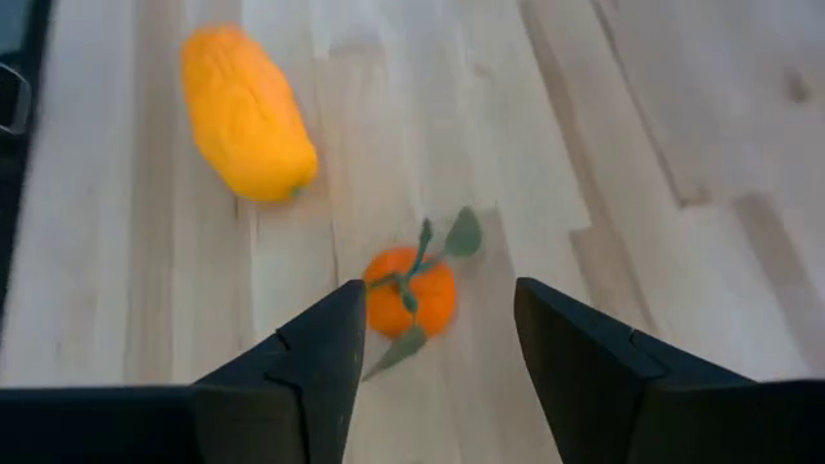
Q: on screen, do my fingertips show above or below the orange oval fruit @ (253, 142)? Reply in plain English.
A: In the image, the fingertips are below the orange oval fruit @ (253, 142).
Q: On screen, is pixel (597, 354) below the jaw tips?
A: Yes.
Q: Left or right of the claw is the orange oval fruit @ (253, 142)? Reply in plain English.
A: Left, that's it.
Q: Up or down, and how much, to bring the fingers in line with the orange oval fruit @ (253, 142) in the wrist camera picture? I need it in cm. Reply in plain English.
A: It's 2.4 cm up.
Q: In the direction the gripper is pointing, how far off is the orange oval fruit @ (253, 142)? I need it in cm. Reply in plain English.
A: Estimated 10.7 cm.
